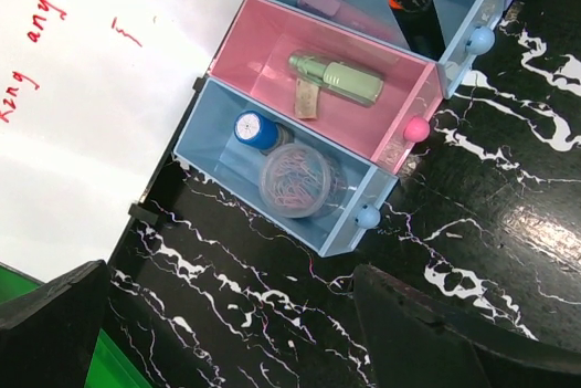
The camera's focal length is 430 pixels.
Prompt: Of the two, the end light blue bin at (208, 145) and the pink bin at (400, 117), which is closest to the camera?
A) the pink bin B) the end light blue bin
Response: A) the pink bin

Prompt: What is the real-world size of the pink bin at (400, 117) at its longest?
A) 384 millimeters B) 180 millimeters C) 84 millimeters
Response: B) 180 millimeters

